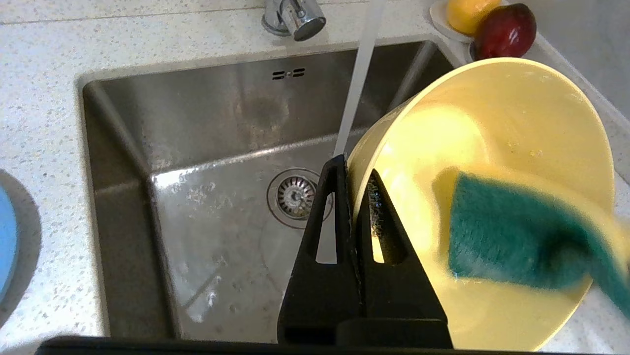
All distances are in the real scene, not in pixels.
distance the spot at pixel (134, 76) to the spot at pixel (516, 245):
39.0 centimetres
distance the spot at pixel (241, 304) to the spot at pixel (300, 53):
34.6 centimetres
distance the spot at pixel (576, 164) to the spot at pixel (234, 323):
41.6 centimetres
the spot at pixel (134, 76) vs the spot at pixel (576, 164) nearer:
the spot at pixel (576, 164)
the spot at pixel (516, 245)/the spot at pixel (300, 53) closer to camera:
the spot at pixel (516, 245)
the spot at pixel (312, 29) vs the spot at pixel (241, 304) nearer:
the spot at pixel (312, 29)
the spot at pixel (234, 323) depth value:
42.9 centimetres
